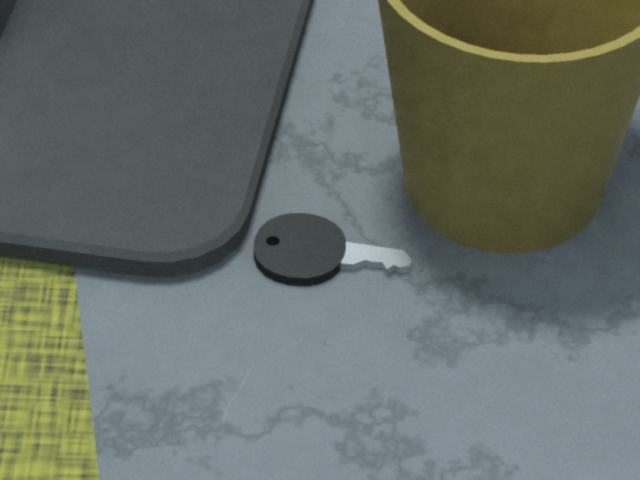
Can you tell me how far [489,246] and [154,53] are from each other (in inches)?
4.95

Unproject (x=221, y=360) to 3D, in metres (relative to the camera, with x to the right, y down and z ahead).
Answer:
(-0.027, 0.033, 0.633)

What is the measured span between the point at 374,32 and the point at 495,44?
0.199 ft

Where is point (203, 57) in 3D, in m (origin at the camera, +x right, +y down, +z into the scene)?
(-0.036, -0.056, 0.710)

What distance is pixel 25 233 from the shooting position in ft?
2.14

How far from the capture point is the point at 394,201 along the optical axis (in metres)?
0.68

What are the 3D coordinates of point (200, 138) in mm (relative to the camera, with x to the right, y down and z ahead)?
(-35, -30, 683)

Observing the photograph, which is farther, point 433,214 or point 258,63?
point 258,63

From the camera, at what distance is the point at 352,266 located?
0.66m

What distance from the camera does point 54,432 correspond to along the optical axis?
61.4 cm

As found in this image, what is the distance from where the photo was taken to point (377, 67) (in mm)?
724

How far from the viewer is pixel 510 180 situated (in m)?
0.64

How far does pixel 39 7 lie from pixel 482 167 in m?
0.17

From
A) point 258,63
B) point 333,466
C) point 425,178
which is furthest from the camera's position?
point 258,63

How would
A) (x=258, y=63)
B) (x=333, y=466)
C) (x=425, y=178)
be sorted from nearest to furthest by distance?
(x=333, y=466), (x=425, y=178), (x=258, y=63)

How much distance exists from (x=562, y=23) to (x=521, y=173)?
0.06m

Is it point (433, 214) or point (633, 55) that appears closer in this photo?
point (633, 55)

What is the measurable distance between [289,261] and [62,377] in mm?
75

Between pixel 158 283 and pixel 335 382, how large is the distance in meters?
0.06

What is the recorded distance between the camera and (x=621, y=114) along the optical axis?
63.4 cm

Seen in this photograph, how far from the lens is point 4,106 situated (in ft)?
2.27

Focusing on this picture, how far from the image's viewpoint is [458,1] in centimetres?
67.5
